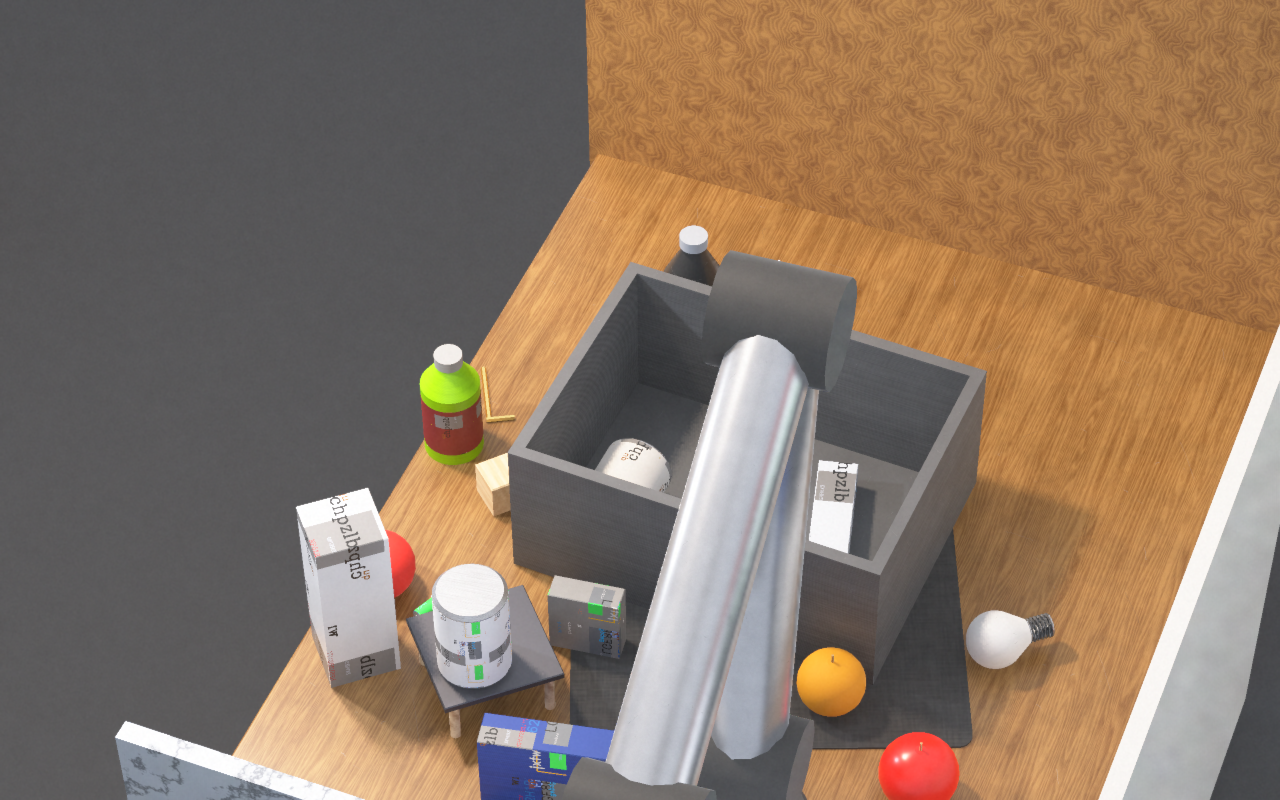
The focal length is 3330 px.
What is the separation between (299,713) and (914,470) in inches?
27.86

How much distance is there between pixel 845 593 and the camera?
3264 millimetres

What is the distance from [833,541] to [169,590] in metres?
1.188

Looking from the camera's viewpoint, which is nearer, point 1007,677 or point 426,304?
point 1007,677

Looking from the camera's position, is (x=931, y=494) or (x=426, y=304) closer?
(x=931, y=494)

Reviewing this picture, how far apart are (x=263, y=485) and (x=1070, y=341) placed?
123.7 cm

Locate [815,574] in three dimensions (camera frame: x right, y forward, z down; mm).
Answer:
(172, 3264, 171)

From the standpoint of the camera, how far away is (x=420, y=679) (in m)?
3.359

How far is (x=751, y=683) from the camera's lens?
3.022 metres

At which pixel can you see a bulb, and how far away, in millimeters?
(1004,637), 3322 millimeters

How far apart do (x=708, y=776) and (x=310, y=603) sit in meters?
0.487

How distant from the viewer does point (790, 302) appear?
2.766 m

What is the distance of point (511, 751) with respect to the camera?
3.187 meters

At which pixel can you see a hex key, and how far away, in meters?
(487, 401), 3.617 meters

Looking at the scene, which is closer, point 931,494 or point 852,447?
point 931,494

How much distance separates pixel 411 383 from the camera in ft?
14.918

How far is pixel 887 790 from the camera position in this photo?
10.535 feet

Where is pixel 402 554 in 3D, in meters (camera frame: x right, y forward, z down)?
(-0.242, 3.396, 0.157)

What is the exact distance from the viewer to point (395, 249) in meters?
4.729
